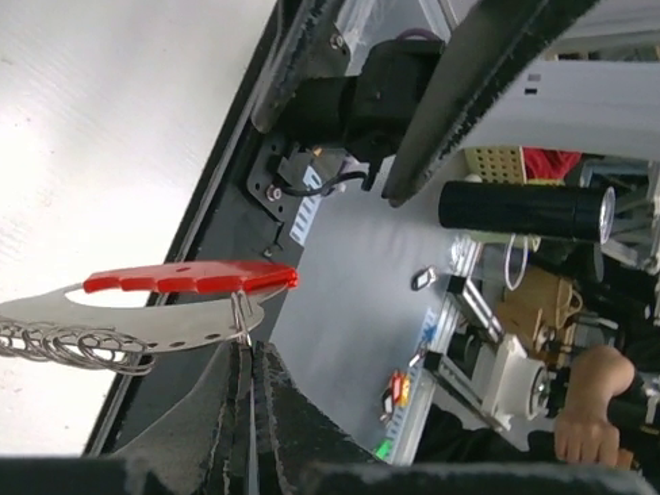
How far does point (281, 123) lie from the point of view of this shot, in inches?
It's roughly 21.0 inches from the lens.

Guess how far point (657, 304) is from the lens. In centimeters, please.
About 375.0 centimeters from the camera.

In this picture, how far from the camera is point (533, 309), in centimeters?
Its depth is about 356.6 centimeters.

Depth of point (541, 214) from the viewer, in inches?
Close to 31.0 inches.

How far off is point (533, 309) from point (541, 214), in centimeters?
roughly 295.0 centimeters

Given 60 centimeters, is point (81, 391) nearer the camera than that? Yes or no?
Yes

